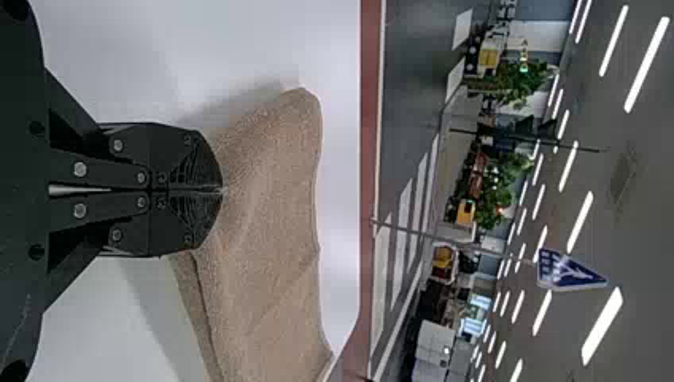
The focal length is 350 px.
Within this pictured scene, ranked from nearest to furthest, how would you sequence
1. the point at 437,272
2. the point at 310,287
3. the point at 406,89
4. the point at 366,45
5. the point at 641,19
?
the point at 310,287, the point at 366,45, the point at 406,89, the point at 641,19, the point at 437,272

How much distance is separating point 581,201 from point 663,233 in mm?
3131

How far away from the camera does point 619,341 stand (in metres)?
3.873

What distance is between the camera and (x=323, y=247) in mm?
474

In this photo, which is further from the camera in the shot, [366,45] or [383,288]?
[383,288]

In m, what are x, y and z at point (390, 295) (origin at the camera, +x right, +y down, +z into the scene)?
(0.807, 1.605, 5.233)

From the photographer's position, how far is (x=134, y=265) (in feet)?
0.770

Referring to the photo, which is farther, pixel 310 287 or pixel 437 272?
pixel 437 272

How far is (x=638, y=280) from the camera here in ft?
12.243

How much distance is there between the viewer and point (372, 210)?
359.4 centimetres

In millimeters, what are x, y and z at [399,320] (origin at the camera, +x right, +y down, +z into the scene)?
(1180, 2469, 6475)

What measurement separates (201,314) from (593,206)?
6.913 m

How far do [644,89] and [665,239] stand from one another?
248.2 cm

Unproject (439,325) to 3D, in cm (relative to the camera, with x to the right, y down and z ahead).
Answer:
(242.7, 321.9, 813.1)

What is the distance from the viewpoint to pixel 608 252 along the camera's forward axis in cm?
466.9

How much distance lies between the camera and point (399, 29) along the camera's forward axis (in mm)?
3283

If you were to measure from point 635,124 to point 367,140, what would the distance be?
4.216m

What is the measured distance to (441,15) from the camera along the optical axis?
4.760 meters

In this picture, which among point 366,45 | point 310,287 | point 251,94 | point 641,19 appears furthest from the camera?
point 641,19

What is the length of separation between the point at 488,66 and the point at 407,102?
4.980 m

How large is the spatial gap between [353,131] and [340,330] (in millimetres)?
363

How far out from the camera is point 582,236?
581.6cm

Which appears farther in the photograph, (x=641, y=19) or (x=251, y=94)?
(x=641, y=19)
